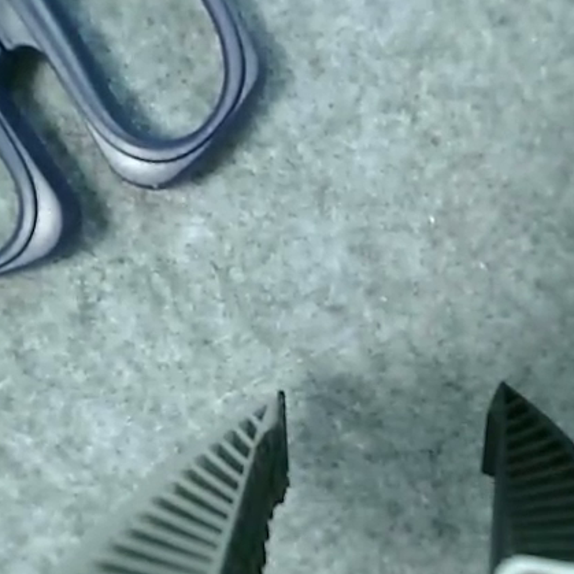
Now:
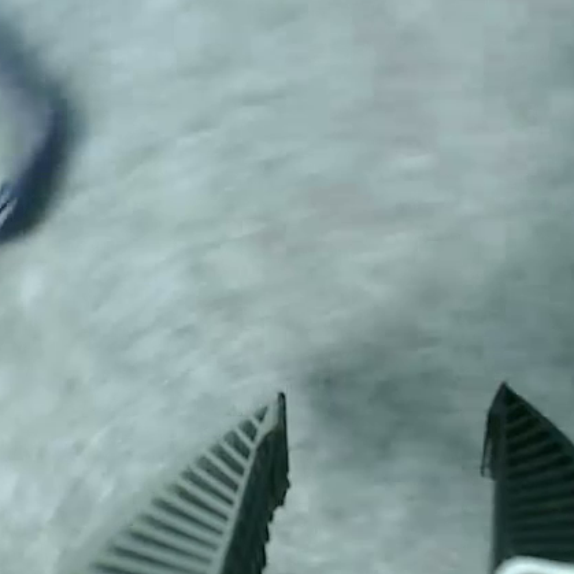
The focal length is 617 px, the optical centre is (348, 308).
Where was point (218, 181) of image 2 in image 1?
[409, 166]
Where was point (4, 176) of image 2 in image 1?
[189, 117]
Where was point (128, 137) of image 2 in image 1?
[328, 103]
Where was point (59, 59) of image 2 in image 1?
[279, 9]
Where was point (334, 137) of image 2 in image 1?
[541, 144]
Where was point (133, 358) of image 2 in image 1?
[272, 331]
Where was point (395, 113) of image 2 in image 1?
out of view
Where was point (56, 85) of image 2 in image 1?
[269, 35]
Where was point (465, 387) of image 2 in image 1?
out of view
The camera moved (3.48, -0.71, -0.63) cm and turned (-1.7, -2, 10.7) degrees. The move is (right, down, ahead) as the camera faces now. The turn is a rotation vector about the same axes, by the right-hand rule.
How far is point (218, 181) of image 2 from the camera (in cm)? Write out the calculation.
In image 1: (409, 166)
Lens distortion: small
With the camera's turn undone = (409, 166) rotated by (1.7, 2, -10.7) degrees = (402, 135)
Parallax in x = 402 − 218 = 184 px
Pixels from centre = 402 − 348 = 54 px
Depth = (focal length × move right − pixels from centre × move ahead) ÷ parallax = (617 × 3.48 − 54 × (-0.63)) ÷ 184 = (2147.16 − (-34.02)) ÷ 184 = 2181.18 ÷ 184 = 11.9 cm
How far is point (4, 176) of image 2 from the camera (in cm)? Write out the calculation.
In image 1: (189, 117)
Lens distortion: small
With the camera's turn undone = (189, 117) rotated by (1.7, 2, -10.7) degrees = (176, 130)
Parallax in x = 176 − 4 = 172 px
Pixels from centre = 176 − 348 = -172 px
Depth = (focal length × move right − pixels from centre × move ahead) ÷ parallax = (617 × 3.48 − (-172) × (-0.63)) ÷ 172 = (2147.16 − 108.36) ÷ 172 = 2038.8 ÷ 172 = 11.9 cm
